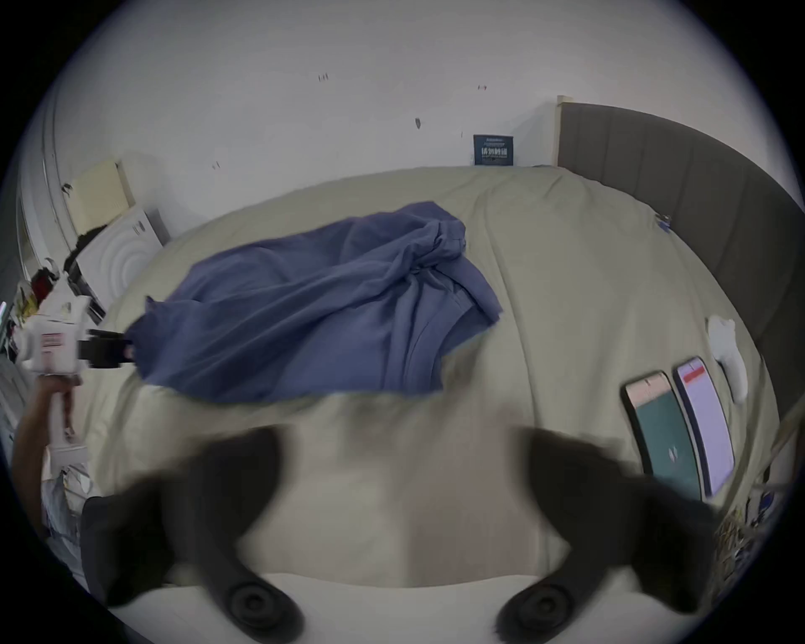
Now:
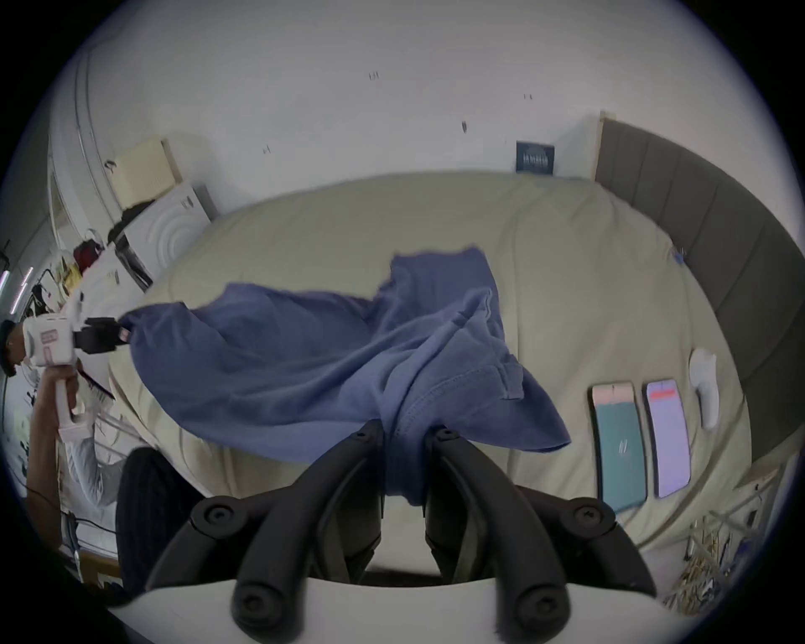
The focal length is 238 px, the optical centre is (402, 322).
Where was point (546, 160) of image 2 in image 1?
[505, 151]
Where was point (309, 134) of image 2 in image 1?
[257, 145]
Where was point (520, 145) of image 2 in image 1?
[477, 138]
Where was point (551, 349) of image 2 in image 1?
[564, 341]
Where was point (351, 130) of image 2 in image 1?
[299, 137]
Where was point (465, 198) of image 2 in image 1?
[423, 189]
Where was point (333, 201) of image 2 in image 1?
[278, 210]
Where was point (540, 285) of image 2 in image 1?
[529, 265]
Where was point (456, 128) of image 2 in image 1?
[409, 126]
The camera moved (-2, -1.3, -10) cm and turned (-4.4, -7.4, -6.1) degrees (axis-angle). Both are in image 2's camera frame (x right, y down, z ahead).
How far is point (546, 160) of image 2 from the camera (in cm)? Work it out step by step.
Same point in image 1: (505, 151)
Lens distortion: too large to triangulate
Depth by eye ≈ 75.6 cm
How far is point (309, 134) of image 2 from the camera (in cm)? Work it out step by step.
Same point in image 1: (257, 145)
Lens distortion: too large to triangulate
Depth by eye ≈ 83.7 cm
